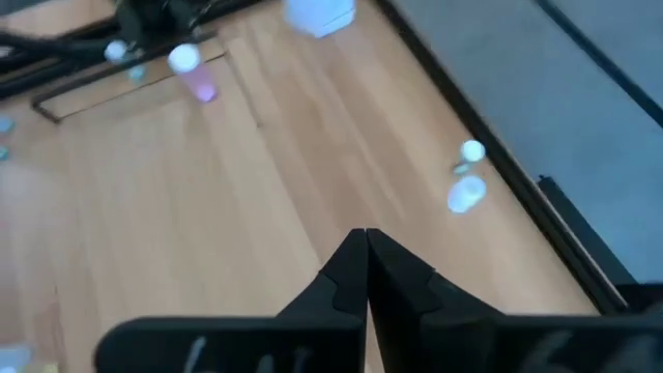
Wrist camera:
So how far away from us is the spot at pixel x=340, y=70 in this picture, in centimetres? 55.2 centimetres
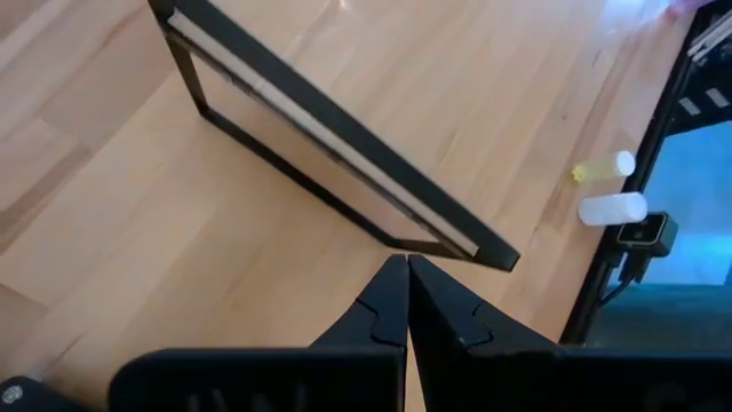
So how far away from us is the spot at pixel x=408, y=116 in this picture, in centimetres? 20.7 centimetres
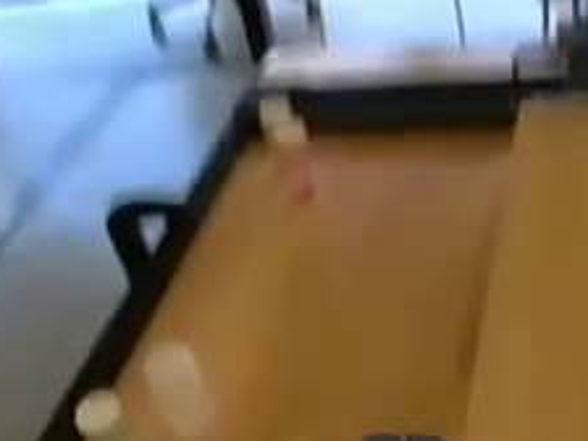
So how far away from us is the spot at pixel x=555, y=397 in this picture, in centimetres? 33.1 centimetres
